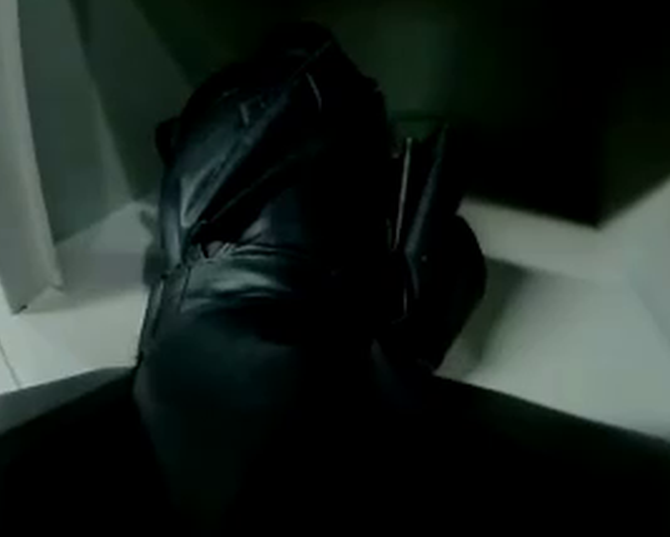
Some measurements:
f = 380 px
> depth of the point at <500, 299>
around 19.9cm
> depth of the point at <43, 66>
around 12.1cm
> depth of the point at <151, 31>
around 17.7cm
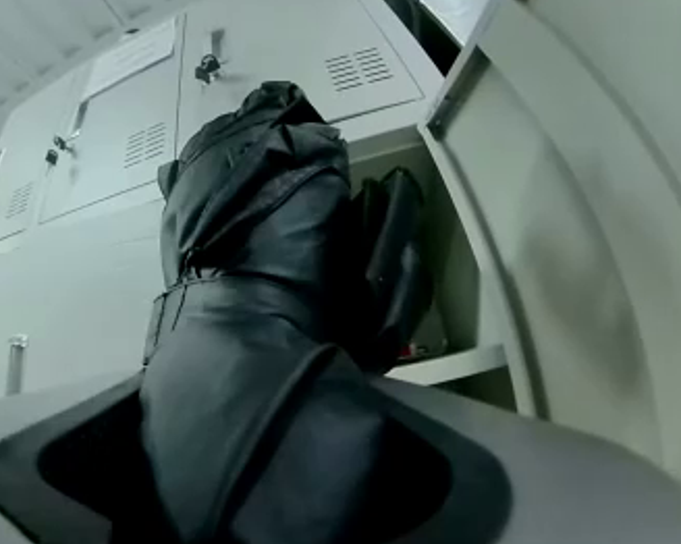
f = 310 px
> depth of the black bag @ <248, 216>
around 10.0cm
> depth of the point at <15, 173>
around 36.6cm
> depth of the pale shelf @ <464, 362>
around 29.2cm
